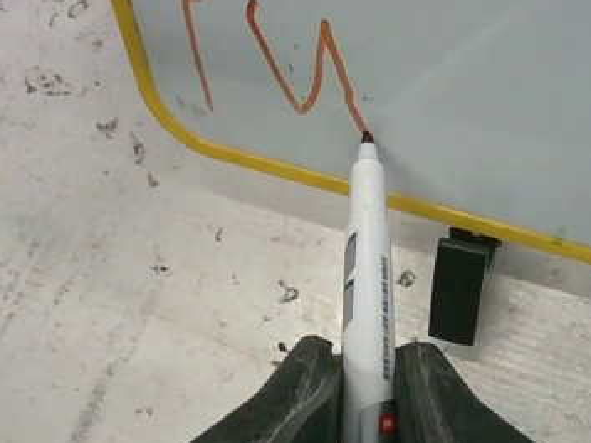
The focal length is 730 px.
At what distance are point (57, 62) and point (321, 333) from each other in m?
0.15

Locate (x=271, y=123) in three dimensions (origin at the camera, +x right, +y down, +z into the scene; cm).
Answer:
(-0.6, -2.6, 20.1)

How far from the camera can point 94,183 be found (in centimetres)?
26.6

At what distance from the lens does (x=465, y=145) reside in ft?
0.57

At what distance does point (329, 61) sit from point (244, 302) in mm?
89

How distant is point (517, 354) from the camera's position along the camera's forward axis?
20.0cm

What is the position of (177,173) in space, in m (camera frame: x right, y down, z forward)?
(-0.039, -0.016, 0.256)

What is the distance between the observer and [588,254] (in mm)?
177

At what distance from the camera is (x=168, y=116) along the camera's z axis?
0.717ft

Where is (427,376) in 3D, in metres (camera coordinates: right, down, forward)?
(0.021, 0.024, 0.112)

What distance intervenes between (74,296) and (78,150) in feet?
0.18

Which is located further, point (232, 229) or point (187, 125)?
point (232, 229)

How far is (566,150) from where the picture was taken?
0.16 m

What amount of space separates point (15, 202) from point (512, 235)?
0.18m

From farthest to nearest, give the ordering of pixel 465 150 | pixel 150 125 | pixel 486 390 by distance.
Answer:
1. pixel 150 125
2. pixel 486 390
3. pixel 465 150

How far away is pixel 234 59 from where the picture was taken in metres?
0.19

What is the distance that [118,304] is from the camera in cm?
24.7

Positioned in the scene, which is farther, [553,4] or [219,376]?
[219,376]

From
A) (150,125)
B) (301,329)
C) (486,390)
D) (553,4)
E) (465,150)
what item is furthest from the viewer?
(150,125)

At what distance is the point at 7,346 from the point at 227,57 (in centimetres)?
13.2

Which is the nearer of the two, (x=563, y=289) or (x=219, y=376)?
(x=563, y=289)

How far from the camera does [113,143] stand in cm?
26.9

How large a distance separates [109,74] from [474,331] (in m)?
0.17
